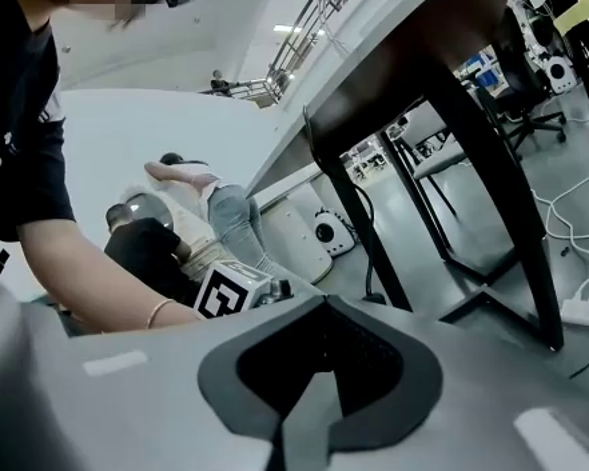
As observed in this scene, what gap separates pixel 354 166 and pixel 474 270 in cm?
654.6

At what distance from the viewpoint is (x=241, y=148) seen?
2.10m

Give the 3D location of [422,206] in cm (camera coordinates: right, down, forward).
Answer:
(52.8, -10.8, 72.4)

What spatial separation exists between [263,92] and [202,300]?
5565 mm

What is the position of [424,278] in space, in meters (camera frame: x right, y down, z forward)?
(0.613, 0.230, 0.860)

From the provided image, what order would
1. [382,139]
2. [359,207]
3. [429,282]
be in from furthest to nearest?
[429,282]
[382,139]
[359,207]

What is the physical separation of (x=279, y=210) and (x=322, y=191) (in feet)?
1.99

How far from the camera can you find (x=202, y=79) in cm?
501.4

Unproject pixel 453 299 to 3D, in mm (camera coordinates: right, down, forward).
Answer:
(590, 274, 630)

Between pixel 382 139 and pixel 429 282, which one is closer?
pixel 382 139

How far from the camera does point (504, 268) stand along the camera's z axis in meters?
0.49

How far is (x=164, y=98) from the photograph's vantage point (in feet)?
5.79

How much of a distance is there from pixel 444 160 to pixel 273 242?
1252 millimetres

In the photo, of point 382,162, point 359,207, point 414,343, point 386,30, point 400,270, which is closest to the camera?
point 414,343

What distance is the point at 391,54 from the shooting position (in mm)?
149

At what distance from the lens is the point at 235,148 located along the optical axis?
2080mm

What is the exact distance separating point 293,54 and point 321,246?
4.30 m

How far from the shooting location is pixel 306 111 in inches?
9.27

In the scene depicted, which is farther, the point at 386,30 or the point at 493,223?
the point at 493,223

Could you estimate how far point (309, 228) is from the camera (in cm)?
168.9

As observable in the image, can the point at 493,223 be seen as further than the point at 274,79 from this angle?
No

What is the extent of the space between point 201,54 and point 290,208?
5.93 metres

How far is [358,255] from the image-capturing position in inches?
63.76
